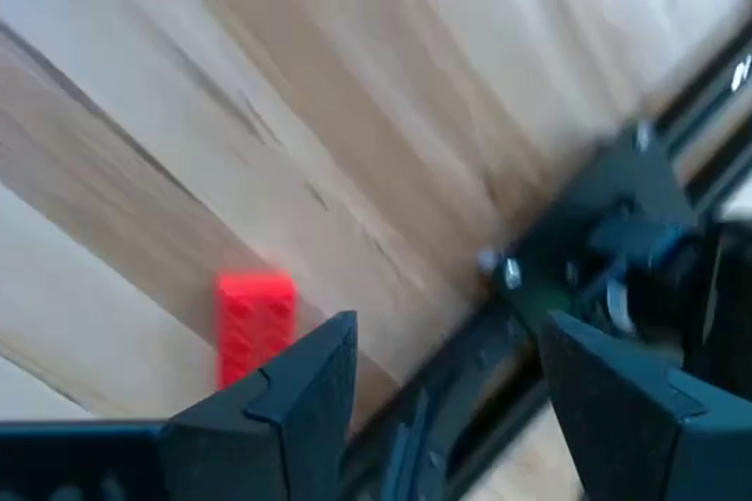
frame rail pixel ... <717, 92>
